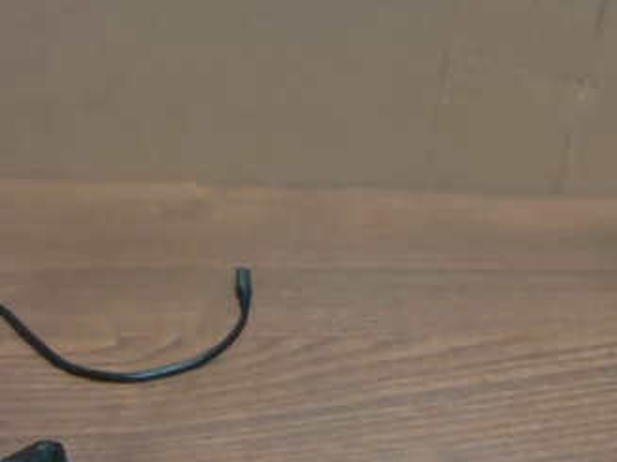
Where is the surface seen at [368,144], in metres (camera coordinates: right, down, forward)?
(0.062, -0.086, 0.614)

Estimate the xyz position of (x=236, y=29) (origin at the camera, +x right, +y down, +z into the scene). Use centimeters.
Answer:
(-6.1, -17.8, 56.3)

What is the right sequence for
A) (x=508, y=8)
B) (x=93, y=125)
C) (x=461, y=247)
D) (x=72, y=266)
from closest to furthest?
(x=72, y=266), (x=461, y=247), (x=508, y=8), (x=93, y=125)

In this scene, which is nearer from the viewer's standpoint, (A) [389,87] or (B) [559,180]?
(A) [389,87]

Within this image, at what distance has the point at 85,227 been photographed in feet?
1.74

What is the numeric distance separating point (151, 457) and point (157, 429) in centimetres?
1.9

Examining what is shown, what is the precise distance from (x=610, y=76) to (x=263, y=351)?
0.45 m

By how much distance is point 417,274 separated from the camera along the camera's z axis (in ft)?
1.57

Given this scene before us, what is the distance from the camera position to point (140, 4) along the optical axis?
0.55 m

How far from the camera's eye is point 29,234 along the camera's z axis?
512 millimetres

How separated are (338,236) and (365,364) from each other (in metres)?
0.17

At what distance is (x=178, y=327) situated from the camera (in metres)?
0.41

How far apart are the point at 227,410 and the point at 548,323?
235 mm

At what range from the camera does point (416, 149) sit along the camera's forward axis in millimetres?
617

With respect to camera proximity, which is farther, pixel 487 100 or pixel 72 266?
pixel 487 100

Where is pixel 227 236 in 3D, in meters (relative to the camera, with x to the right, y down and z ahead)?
(-0.066, 0.005, 0.522)

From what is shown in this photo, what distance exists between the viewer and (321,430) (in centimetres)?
32.8

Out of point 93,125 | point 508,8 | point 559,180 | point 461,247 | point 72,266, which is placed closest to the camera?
point 72,266

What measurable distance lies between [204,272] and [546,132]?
14.81 inches

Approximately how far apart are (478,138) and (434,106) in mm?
58

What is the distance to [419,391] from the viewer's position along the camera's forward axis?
0.36 meters

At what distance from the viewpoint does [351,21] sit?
56.3 cm

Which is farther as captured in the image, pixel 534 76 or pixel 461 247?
pixel 534 76
